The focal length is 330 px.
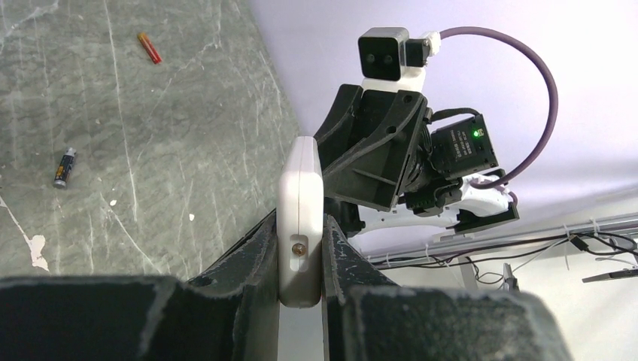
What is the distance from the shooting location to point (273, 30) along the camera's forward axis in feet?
2.62

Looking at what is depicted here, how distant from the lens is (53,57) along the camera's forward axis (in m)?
0.34

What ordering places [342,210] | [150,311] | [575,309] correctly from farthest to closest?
[575,309], [342,210], [150,311]

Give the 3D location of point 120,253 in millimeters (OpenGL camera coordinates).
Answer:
(-215, -77, -350)

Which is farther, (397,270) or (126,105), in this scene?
(397,270)

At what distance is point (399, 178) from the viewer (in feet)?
0.87

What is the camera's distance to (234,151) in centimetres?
56.3

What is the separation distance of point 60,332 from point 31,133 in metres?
0.38

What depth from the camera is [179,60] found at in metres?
0.51

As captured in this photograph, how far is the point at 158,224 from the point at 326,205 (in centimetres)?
28.2

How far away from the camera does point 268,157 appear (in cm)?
64.9

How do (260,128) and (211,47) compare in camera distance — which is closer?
(211,47)

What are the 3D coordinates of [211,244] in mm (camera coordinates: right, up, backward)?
(-152, -89, -464)

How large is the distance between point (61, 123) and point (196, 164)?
174mm

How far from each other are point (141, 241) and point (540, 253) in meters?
0.88

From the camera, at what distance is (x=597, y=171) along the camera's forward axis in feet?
2.27

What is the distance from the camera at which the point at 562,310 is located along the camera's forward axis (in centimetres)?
85.9

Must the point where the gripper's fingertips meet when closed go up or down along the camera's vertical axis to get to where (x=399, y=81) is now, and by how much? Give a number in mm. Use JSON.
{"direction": "up", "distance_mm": 110}

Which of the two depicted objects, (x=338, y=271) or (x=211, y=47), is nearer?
(x=338, y=271)

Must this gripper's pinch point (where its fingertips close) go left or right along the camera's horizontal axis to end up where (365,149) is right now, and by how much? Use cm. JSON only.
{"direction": "right", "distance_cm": 4.1}

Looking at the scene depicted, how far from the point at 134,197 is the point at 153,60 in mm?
205

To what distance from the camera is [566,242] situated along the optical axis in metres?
0.75

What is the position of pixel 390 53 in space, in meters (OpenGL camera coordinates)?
(0.064, 0.114, -0.285)

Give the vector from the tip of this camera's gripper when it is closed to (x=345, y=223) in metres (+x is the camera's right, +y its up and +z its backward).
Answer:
(0.053, -0.052, -0.399)

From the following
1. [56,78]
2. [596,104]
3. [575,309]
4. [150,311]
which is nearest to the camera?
[150,311]

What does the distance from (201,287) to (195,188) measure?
42.5cm

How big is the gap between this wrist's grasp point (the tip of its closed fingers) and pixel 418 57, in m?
0.21
